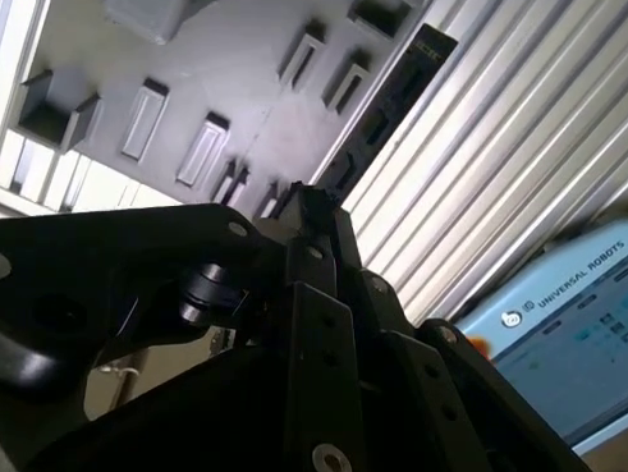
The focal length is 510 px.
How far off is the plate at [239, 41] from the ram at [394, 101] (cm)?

22.1 centimeters

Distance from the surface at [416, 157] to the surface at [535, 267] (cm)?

13.3 centimeters

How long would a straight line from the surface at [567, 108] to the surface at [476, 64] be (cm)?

7.8 centimeters

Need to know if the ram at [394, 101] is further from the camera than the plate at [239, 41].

no

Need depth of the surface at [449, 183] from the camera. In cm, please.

39.9 centimeters

